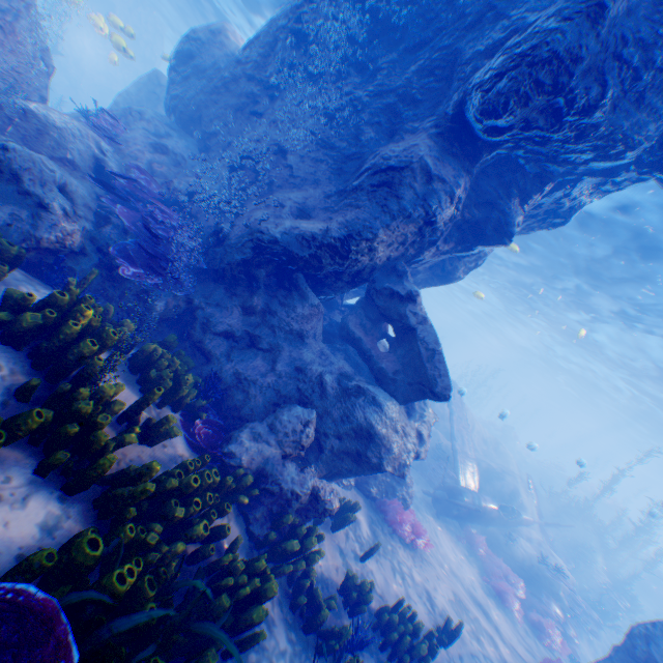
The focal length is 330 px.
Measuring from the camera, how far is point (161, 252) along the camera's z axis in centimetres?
648

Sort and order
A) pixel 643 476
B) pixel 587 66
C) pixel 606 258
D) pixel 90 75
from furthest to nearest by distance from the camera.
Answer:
pixel 643 476 → pixel 90 75 → pixel 606 258 → pixel 587 66

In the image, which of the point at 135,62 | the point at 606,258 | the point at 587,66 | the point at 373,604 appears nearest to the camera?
the point at 587,66

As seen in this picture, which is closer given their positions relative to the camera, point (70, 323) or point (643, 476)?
point (70, 323)

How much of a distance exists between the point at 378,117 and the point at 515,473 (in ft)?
63.8

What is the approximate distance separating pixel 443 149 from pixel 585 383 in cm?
4218

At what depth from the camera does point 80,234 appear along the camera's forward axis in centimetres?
573

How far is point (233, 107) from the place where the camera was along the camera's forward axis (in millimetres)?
9781

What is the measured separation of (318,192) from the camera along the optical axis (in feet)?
25.6

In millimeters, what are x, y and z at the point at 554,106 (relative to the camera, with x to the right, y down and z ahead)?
(3607, -3640, 5355)

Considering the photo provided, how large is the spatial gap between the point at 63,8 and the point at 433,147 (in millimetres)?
40449

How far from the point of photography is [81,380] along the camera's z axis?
370 cm

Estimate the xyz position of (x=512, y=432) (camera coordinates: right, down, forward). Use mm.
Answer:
(18984, 10607, 34812)

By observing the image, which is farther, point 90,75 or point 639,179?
point 90,75

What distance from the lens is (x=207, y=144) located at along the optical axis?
34.4 feet

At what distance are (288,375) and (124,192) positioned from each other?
219 inches

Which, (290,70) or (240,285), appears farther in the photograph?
(290,70)

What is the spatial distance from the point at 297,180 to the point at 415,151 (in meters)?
2.95

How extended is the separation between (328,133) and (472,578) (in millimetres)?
14857

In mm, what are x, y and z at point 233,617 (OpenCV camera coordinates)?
(-1050, 3073, 3557)

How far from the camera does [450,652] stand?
686 centimetres

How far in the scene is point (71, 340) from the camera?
3.65 meters

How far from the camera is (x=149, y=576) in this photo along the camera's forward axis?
119 inches
